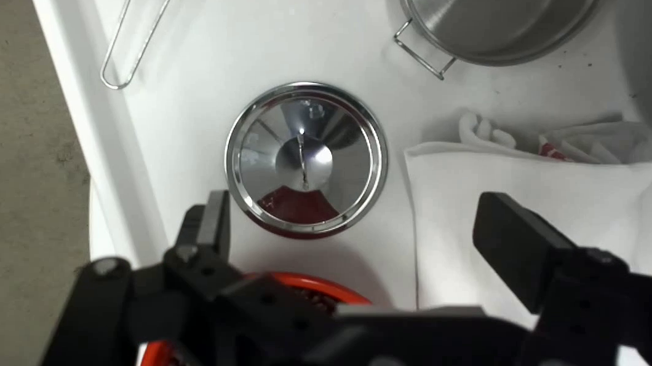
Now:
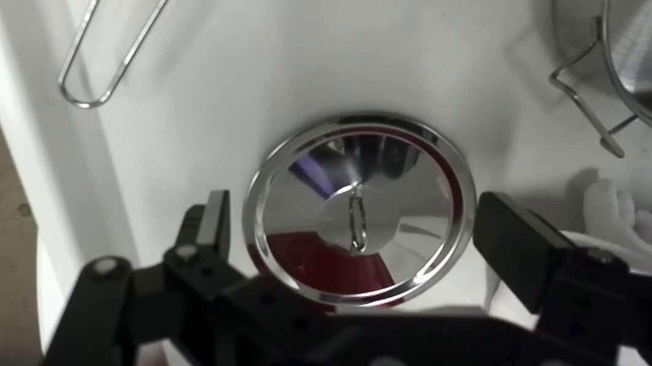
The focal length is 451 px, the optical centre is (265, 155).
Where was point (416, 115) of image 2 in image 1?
[326, 81]
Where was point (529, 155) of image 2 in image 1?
[415, 103]
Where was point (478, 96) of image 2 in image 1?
[369, 65]
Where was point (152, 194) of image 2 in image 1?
[160, 158]
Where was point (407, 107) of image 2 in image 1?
[323, 77]
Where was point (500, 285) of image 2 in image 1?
[411, 200]
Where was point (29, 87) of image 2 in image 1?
[80, 81]
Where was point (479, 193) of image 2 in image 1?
[386, 135]
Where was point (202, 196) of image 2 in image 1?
[194, 157]
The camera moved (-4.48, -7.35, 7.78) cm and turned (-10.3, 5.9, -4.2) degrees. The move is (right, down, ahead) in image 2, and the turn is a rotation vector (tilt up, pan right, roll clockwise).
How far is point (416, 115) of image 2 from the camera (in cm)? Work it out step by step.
Same point in image 1: (326, 81)
Lens distortion: small
Without the rotation = (326, 81) rotated by (10.3, -5.9, 4.2) degrees = (289, -1)
Disparity in x = 289 - 416 = -127 px
Pixels from centre = 289 - 265 = 24 px
Depth = (focal length * move right - pixels from centre * move ahead) / disparity = (451 * (-4.48) - 24 * 7.78) / (-127) = (-2020.48 - 186.72) / (-127) = -2207.2 / (-127) = 17.4 cm
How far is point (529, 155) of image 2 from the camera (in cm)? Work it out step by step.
Same point in image 1: (415, 103)
Lens distortion: small
Without the rotation = (415, 103) rotated by (10.3, -5.9, 4.2) degrees = (376, 31)
Disparity in x = 376 - 529 = -153 px
Pixels from centre = 376 - 265 = 111 px
Depth = (focal length * move right - pixels from centre * move ahead) / disparity = (451 * (-4.48) - 111 * 7.78) / (-153) = (-2020.48 - 863.58) / (-153) = -2884.06 / (-153) = 18.9 cm
